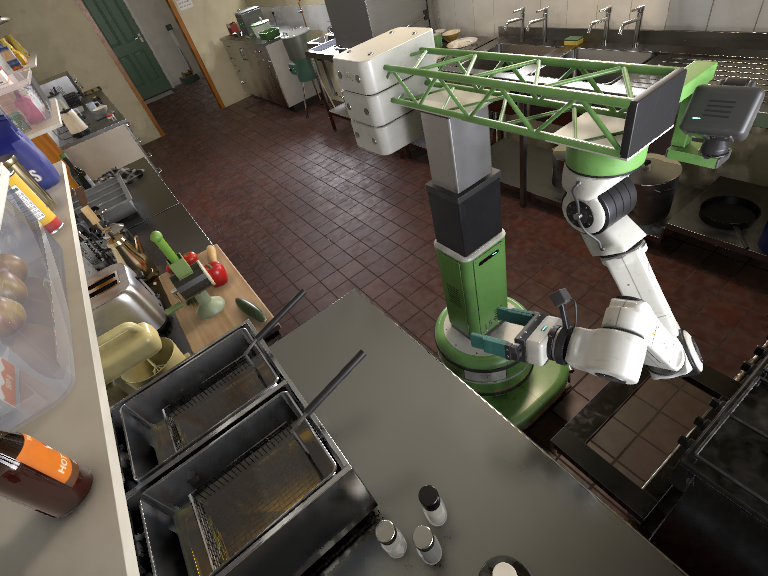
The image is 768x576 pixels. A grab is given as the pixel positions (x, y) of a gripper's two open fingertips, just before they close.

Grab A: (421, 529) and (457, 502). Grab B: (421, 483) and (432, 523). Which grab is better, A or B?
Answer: B

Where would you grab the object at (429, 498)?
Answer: [[417, 508], [444, 494]]

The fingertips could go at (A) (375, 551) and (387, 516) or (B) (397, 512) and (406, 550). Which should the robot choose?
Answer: A

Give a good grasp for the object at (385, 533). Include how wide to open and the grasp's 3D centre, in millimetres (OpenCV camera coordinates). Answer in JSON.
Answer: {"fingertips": [[377, 548], [400, 524]], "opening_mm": 56, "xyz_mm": [10, 446, 727]}

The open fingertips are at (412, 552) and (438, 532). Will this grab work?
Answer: Yes

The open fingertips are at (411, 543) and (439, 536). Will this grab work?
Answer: Yes

